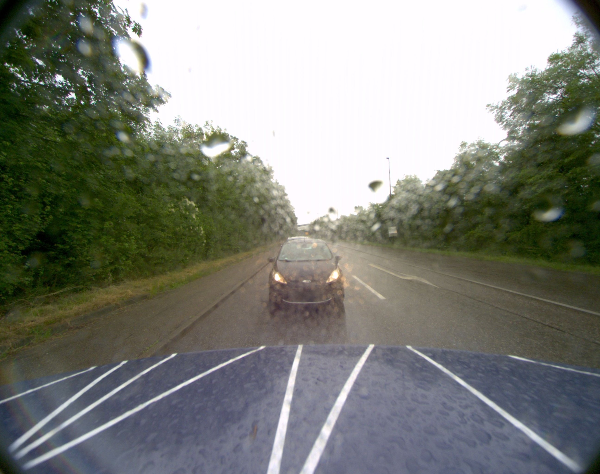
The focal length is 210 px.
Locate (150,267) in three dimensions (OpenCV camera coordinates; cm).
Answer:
(-512, 96, 718)

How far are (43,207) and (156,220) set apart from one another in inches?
153

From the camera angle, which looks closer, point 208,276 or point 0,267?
point 0,267

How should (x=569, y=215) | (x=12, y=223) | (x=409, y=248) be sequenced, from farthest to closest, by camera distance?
1. (x=409, y=248)
2. (x=569, y=215)
3. (x=12, y=223)

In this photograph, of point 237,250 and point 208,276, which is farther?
point 237,250

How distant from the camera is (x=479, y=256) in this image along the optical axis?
12.0 m

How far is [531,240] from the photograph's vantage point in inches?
386

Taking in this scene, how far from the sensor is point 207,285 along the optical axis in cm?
786

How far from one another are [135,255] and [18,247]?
2721 millimetres

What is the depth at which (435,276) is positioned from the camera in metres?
7.79

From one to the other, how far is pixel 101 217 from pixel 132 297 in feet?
7.36

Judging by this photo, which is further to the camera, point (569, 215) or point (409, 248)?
point (409, 248)

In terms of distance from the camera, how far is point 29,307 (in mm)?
4220

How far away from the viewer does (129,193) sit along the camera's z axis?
793 cm

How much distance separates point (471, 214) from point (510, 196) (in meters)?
4.01

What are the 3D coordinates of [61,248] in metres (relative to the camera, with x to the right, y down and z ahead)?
(-5.50, 0.20, 4.83)

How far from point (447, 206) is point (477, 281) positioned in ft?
35.7

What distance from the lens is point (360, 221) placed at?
1521 inches

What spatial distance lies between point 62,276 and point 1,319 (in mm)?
1565

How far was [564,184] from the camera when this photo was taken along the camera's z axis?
8759mm

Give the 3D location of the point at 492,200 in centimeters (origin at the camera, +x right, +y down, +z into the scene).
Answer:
(1076, -220, 1188)

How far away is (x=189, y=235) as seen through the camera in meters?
10.0

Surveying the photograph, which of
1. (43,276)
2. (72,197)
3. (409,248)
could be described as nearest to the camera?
(43,276)
